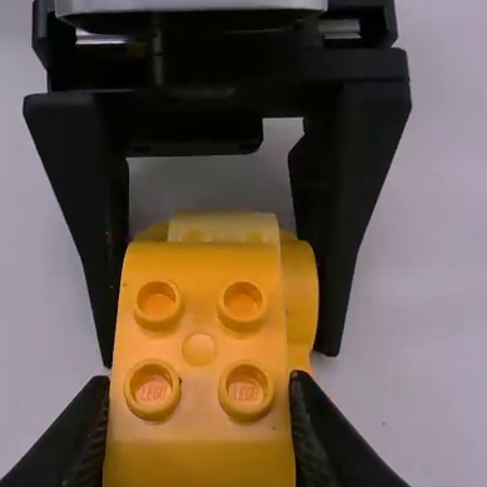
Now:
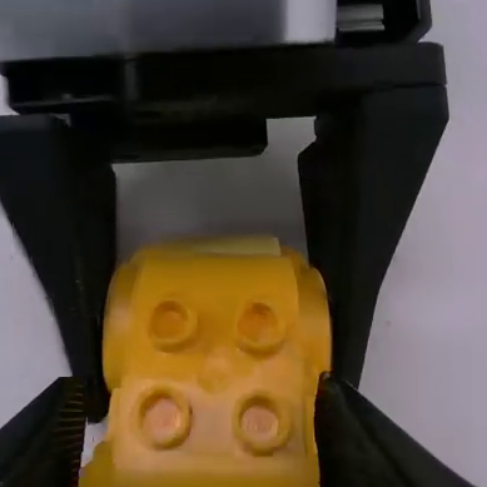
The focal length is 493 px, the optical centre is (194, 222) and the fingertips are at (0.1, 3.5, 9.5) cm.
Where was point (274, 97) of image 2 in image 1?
[272, 89]
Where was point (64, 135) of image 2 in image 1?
[105, 111]
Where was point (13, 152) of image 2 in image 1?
[61, 126]
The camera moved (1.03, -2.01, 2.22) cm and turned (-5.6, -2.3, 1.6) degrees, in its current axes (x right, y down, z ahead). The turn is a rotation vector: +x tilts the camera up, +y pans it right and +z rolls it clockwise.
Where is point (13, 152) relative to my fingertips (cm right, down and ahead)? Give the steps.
In image 1: (61, 126)
Lens distortion: small
Without the rotation = (61, 126) rotated by (5.6, 2.3, -1.6) degrees = (76, 80)
Shift in y = 80 - 152 = -72 px
Pixels from centre = 80 - 222 = -142 px
Depth = (focal length * move down - pixels from centre * move ahead) / shift = (493 * (-2.01) - (-142) * 2.22) / (-72) = (-990.93 - (-315.24)) / (-72) = -675.69 / (-72) = 9.4 cm
Right of the camera = (x - centre x) * depth / focal length = (13 - 194) * 9.4 / 493 = -3.5 cm
Down from the camera = (y - centre y) * depth / focal length = (152 - 222) * 9.4 / 493 = -1.3 cm
Offset = (right, down, depth) - fingertips = (-3.5, -1.3, 9.4) - (0.1, 3.5, 9.5) = (-3.6, -4.8, -0.1) cm
If I closed now, would that point be between the fingertips? no
